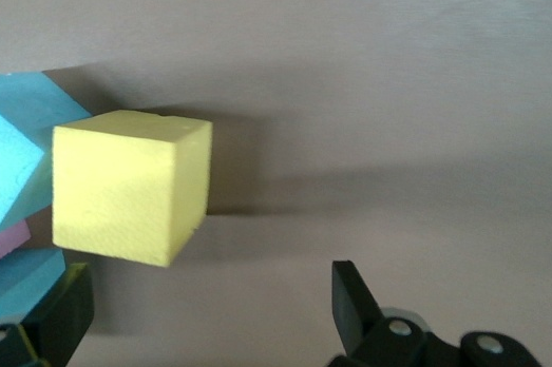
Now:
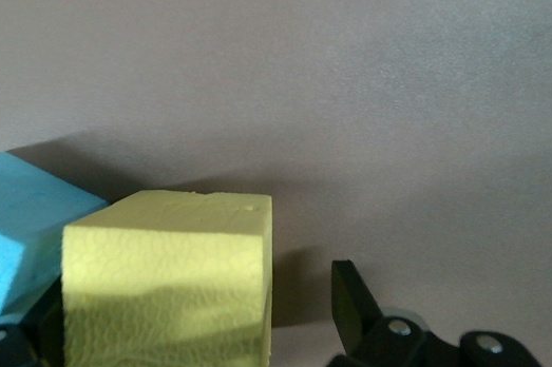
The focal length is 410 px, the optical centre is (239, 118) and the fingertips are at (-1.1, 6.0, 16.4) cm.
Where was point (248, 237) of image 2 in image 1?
[166, 143]
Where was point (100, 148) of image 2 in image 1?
[108, 77]
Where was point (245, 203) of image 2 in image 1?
[186, 124]
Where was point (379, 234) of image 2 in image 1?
[312, 162]
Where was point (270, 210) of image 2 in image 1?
[206, 131]
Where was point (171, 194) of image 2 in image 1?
[139, 114]
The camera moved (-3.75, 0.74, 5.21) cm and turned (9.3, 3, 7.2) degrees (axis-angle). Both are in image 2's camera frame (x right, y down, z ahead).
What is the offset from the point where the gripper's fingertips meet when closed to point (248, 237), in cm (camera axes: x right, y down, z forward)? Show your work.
In image 1: (166, 143)
Lens distortion: small
With the camera's turn undone = (166, 143) rotated by (-9.3, -3, -7.2) degrees = (150, 222)
Disparity in x = 150 - 248 = -98 px
Pixels from centre = 150 - 239 = -89 px
Depth = (focal length * move right - pixels from centre * move ahead) / disparity = (410 * (-3.75) - (-89) * 5.21) / (-98) = (-1537.5 - (-463.69)) / (-98) = -1073.81 / (-98) = 11.0 cm
Right of the camera = (x - centre x) * depth / focal length = (248 - 239) * 11.0 / 410 = 0.2 cm
Down from the camera = (y - centre y) * depth / focal length = (237 - 118) * 11.0 / 410 = 3.2 cm
From the fingertips = (right, down, depth) - fingertips = (0.2, 3.2, 11.0) - (-1.1, 6.0, 16.4) = (1.3, -2.8, -5.4) cm
Is that point where the fingertips would close? no
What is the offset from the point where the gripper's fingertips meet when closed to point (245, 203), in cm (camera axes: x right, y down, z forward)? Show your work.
In image 1: (186, 124)
Lens distortion: small
With the camera's turn undone = (186, 124) rotated by (-9.3, -3, -7.2) degrees = (168, 200)
Disparity in x = 168 - 245 = -77 px
Pixels from centre = 168 - 239 = -71 px
Depth = (focal length * move right - pixels from centre * move ahead) / disparity = (410 * (-3.75) - (-71) * 5.21) / (-77) = (-1537.5 - (-369.91)) / (-77) = -1167.59 / (-77) = 15.2 cm
Right of the camera = (x - centre x) * depth / focal length = (245 - 239) * 15.2 / 410 = 0.2 cm
Down from the camera = (y - centre y) * depth / focal length = (203 - 118) * 15.2 / 410 = 3.2 cm
From the fingertips = (right, down, depth) - fingertips = (0.2, 3.2, 15.2) - (-1.1, 6.0, 16.4) = (1.3, -2.8, -1.2) cm
Is that point where the fingertips would close? no
